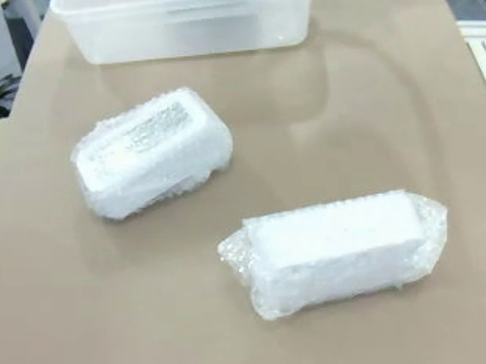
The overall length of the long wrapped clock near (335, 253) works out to 7 inches.
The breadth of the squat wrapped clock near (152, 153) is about 4 inches.
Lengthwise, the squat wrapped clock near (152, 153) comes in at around 6 inches.
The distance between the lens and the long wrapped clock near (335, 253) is 17 inches.
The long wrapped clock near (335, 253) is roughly 3 inches across.
